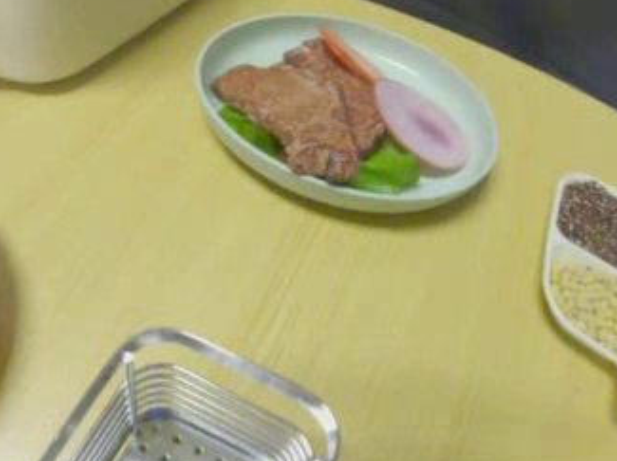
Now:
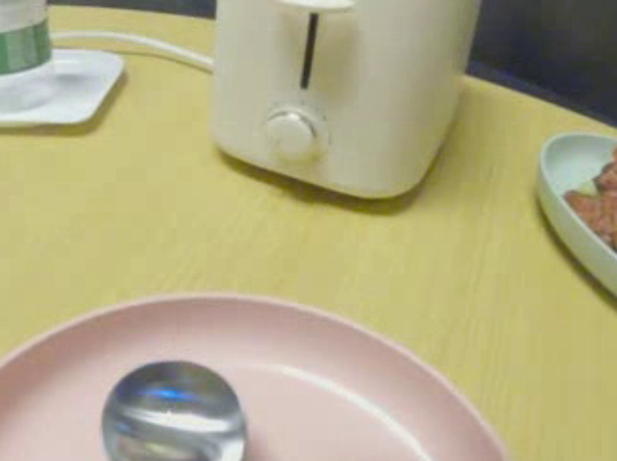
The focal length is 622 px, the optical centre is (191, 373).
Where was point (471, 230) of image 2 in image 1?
[127, 103]
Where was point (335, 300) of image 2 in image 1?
out of view
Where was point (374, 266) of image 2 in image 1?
[15, 141]
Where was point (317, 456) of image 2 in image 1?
out of view
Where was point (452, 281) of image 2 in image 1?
[75, 149]
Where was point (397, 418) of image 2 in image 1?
out of view
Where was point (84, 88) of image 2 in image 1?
out of view
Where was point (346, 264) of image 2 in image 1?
out of view
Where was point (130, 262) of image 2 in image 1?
out of view
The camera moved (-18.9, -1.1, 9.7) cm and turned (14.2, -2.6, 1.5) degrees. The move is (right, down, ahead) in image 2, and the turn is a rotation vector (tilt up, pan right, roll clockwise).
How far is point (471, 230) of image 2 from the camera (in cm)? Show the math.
Same point in image 1: (127, 103)
Lens distortion: too large to triangulate
Estimated depth ≈ 31.8 cm
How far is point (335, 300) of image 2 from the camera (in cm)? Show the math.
Same point in image 1: out of view, so can't triangulate
Estimated depth ≈ 28.1 cm
